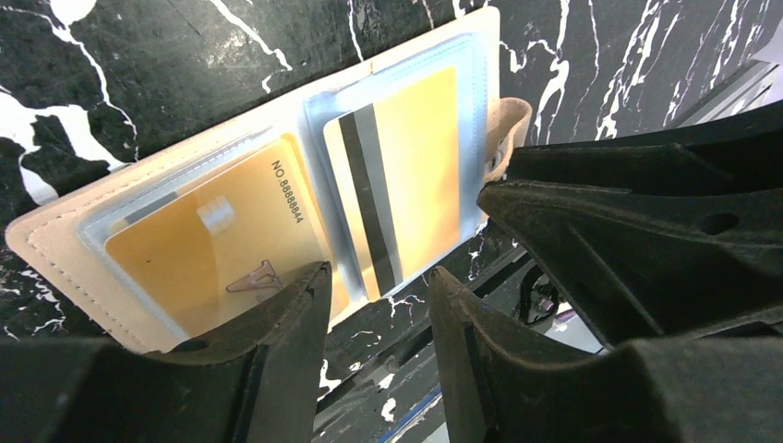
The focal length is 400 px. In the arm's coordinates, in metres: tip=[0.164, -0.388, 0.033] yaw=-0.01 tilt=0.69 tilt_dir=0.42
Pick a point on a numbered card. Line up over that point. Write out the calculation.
Numbered card: at (212, 249)
Going straight down, the gripper lands at: (362, 258)
Offset right in the picture ≈ -0.050 m
Offset up in the picture ≈ 0.027 m
Picture right, in the arm's axes = (cos(yaw), sin(yaw)) = (cos(-0.01), sin(-0.01)) = (1.000, -0.010)
Picture up, in the arm's axes = (-sin(yaw), cos(yaw)) = (0.010, 1.000)
Move = offset right · picture right + offset up · picture up = -0.050 · (1.000, -0.010) + 0.027 · (0.010, 1.000) = (-0.050, 0.028) m
Target = tip + move = (0.164, -0.388) + (-0.050, 0.028) = (0.114, -0.360) m
Length of the move = √((-0.050)² + 0.028²) = 0.057 m
Lined up before moving (within 0.02 m)? 0.057 ≥ 0.02, so no
